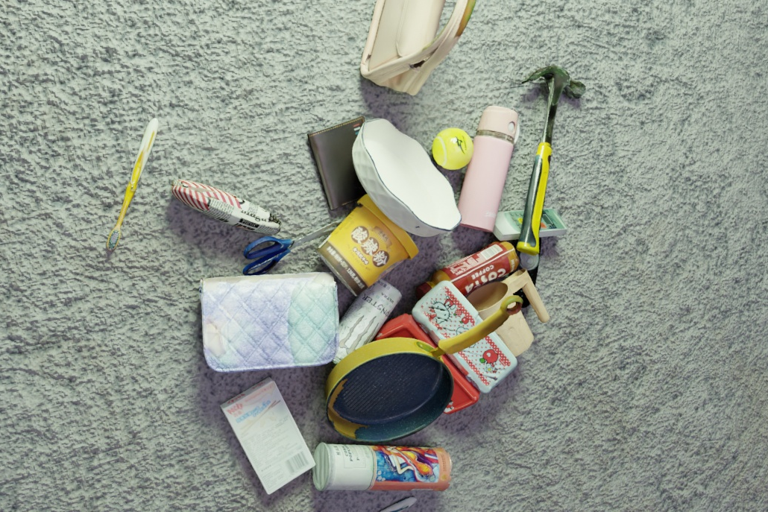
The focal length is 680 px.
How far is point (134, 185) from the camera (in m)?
0.921
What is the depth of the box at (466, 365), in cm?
108.2
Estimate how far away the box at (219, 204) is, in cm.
95.8
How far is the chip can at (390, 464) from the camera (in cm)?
107.7
